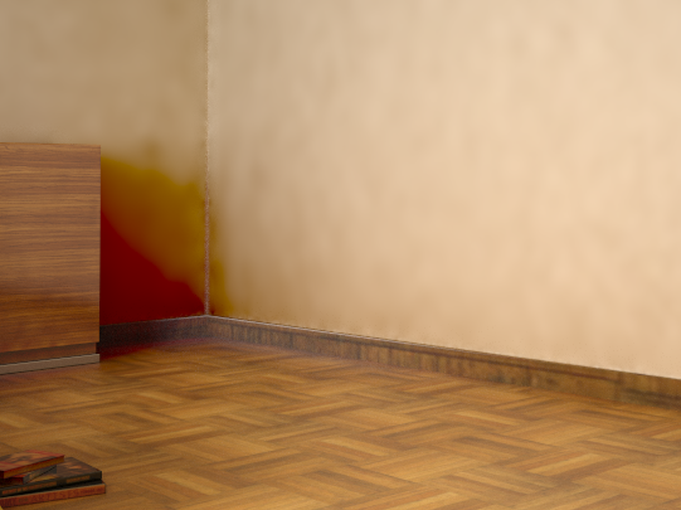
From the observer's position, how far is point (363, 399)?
3801 mm

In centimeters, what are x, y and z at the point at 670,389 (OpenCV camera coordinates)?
(104, 42, 350)

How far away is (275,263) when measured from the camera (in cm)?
514

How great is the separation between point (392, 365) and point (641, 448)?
1619mm

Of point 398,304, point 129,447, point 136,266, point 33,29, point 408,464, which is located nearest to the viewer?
point 408,464

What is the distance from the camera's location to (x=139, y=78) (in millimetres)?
5289

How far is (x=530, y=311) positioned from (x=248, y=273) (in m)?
1.75

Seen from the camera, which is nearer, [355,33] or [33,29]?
[355,33]

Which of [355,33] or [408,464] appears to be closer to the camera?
[408,464]

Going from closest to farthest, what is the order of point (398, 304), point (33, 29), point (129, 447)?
point (129, 447) → point (398, 304) → point (33, 29)

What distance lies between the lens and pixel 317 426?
3404mm

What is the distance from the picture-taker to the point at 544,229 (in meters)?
3.87

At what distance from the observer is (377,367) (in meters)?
4.48

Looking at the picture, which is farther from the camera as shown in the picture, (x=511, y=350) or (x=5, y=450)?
(x=511, y=350)

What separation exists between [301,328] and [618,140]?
189 cm

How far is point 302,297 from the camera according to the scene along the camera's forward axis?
498 centimetres

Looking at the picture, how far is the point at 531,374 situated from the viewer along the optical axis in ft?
13.0

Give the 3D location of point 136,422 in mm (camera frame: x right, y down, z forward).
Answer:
(-614, 501, 3535)

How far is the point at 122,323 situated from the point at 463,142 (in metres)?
1.99

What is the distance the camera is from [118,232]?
17.3 ft

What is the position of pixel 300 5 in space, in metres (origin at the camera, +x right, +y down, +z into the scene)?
(-0.18, -1.11, 4.92)

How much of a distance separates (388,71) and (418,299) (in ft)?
3.04

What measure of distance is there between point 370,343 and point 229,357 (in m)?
0.63
